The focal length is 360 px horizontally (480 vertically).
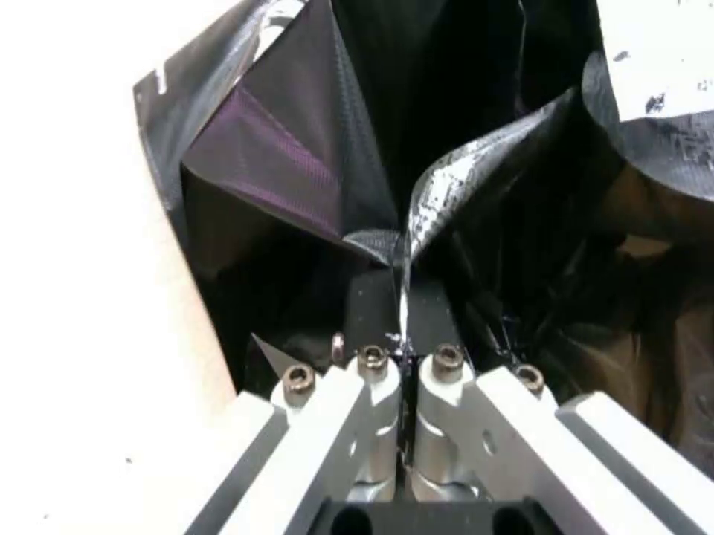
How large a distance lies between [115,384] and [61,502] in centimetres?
5.0

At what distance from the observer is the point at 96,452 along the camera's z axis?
179mm

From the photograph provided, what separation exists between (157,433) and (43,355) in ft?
0.197

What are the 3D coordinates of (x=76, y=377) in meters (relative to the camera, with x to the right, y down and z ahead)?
(-0.129, 0.037, 0.167)

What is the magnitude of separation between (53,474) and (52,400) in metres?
0.029

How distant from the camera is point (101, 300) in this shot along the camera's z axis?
0.559 ft

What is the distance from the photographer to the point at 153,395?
0.188 metres

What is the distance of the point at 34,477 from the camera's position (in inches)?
6.57

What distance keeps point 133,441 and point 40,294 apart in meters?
0.069

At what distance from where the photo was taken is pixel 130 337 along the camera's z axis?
176 millimetres

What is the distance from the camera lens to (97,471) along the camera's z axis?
181mm

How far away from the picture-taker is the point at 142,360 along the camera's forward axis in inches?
7.14

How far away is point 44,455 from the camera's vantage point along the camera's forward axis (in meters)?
0.167

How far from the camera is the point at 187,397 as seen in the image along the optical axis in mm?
198

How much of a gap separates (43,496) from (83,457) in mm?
20

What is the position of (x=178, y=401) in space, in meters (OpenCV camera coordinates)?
(-0.096, 0.053, 0.195)

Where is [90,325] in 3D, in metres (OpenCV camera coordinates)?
(-0.121, 0.019, 0.165)
